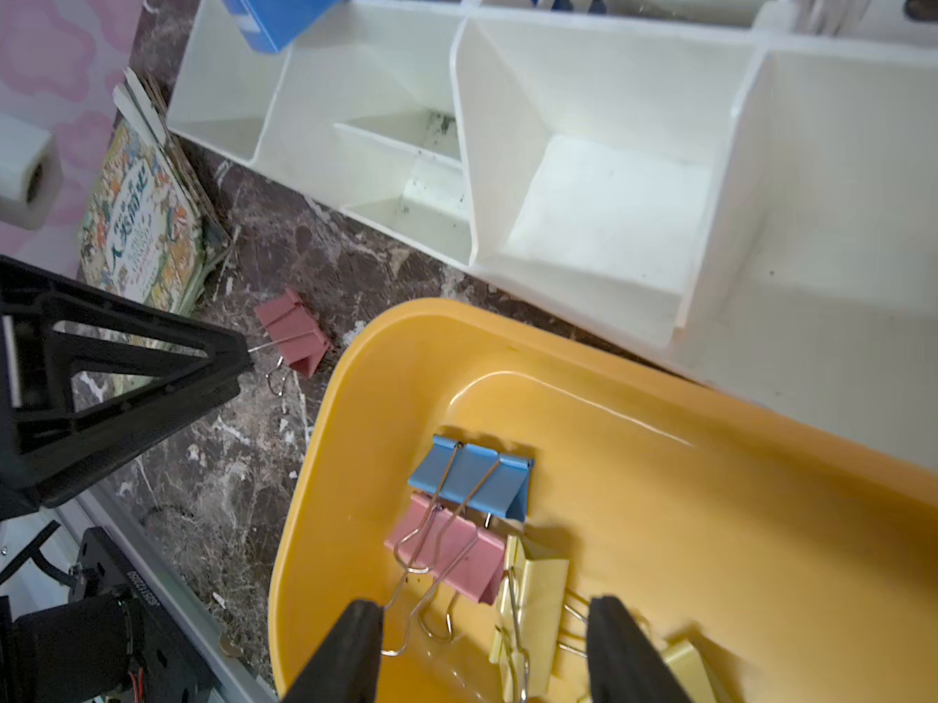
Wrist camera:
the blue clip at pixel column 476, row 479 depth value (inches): 8
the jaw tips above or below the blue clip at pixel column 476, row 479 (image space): below
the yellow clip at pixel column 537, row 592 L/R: right
